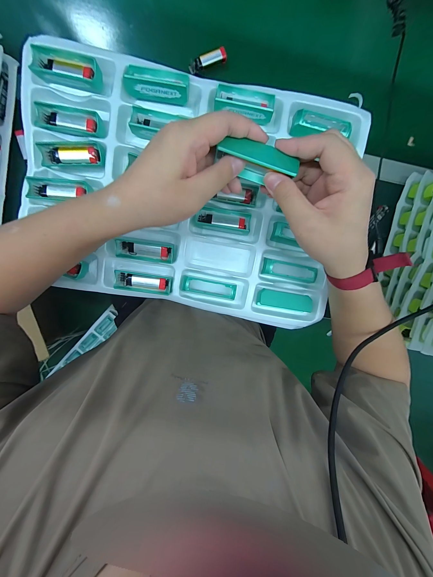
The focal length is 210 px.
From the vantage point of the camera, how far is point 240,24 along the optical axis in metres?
0.44

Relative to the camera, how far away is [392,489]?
7.72 inches

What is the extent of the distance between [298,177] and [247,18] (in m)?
0.49

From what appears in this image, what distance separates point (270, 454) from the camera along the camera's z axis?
0.627 ft

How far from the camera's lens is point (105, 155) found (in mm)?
284

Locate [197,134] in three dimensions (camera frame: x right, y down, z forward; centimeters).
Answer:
(-1.5, -12.1, 16.8)

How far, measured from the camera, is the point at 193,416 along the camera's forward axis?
0.20 meters

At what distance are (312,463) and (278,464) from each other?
4.1 cm

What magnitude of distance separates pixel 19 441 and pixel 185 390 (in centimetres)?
13.4

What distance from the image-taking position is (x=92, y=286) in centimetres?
31.5

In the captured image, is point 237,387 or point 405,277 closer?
point 237,387

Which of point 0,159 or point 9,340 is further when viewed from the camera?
point 0,159

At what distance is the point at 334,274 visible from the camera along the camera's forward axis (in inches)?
8.95

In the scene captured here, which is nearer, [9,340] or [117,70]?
[9,340]

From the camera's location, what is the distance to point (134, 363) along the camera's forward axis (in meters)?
0.24

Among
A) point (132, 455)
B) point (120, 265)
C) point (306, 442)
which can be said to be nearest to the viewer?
point (132, 455)

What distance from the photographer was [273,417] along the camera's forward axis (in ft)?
0.75

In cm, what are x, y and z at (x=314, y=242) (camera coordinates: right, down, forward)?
(9.5, -4.5, 20.8)

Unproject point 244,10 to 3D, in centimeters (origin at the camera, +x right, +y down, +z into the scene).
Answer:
(5.6, -55.9, 42.9)

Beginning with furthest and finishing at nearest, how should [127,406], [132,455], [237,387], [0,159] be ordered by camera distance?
[0,159], [237,387], [127,406], [132,455]

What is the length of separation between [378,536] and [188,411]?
0.588 feet

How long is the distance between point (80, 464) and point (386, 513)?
252mm

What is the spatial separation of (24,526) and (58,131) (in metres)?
0.40
